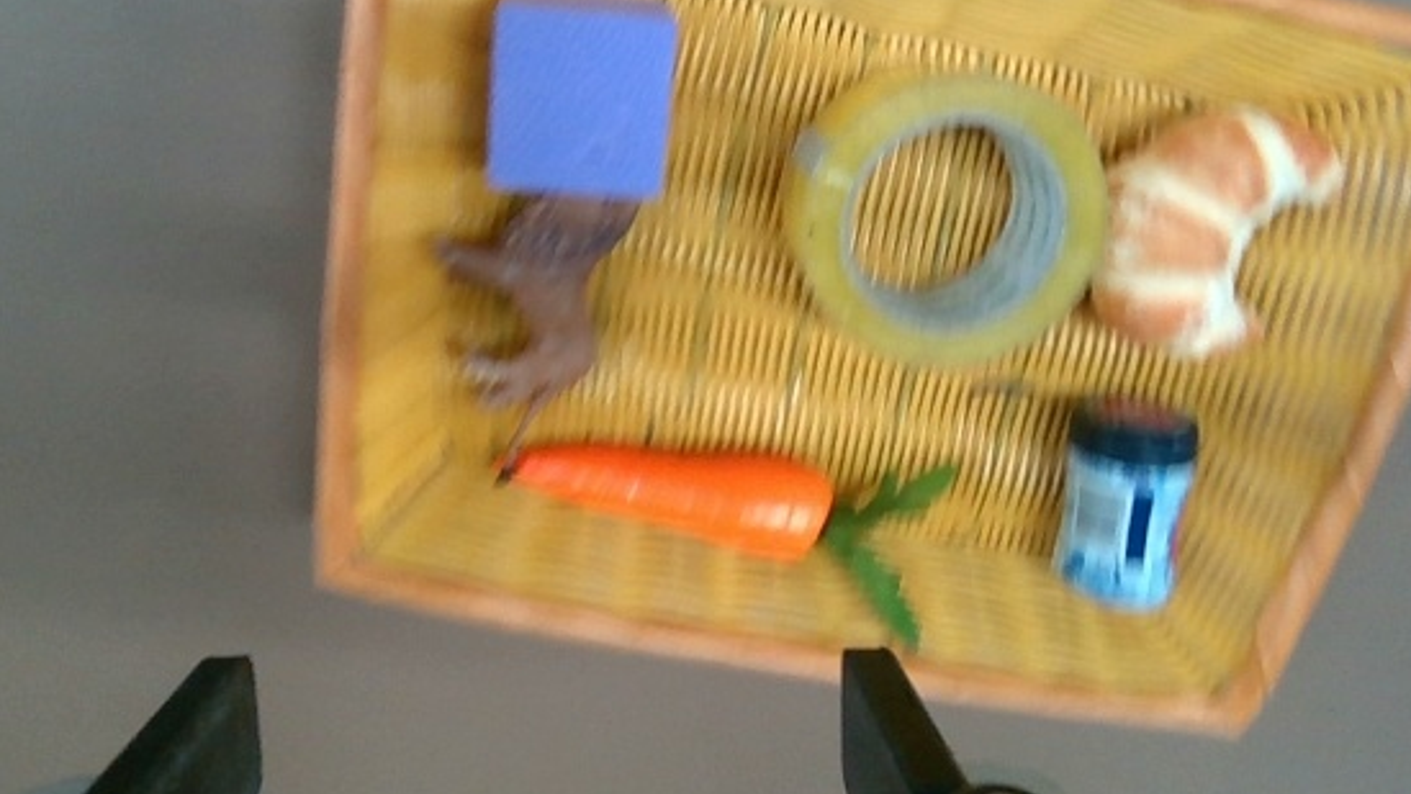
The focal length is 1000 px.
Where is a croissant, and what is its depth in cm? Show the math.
Position in the image: (1219, 173)
Edges: (1137, 340), (1261, 112)
Apparent size = sqrt((1261 - 1137)^2 + (340 - 112)^2) = 260 px
Real size: about 9.4 cm
Distance from the camera = focal length * real size / apparent size = 1000 * 9.4 / 260 = 36.2 cm
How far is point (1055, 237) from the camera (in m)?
0.36
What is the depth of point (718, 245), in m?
0.41
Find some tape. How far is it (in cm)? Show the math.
Position in the image: (1031, 276)
Edges: (784, 213), (1102, 225)
Apparent size = sqrt((1102 - 784)^2 + (225 - 213)^2) = 318 px
Real size: about 11.4 cm
Distance from the camera = focal length * real size / apparent size = 1000 * 11.4 / 318 = 35.8 cm
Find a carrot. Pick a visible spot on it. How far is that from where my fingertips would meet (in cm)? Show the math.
Where the fingertips would meet: at (552, 666), depth: about 16.4 cm
Carrot: at (756, 504), depth: about 41.1 cm
Ahead = object depth - fingertip depth = 41.1 - 16.4 = 24.7 cm
Right of the fingertips: about 6.8 cm
Down from the fingertips: about 2.3 cm
Straight-line distance = sqrt(ahead^2 + right^2 + down^2) = sqrt(24.7^2 + 6.8^2 + 2.3^2) = 25.7 cm
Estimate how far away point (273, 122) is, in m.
0.40
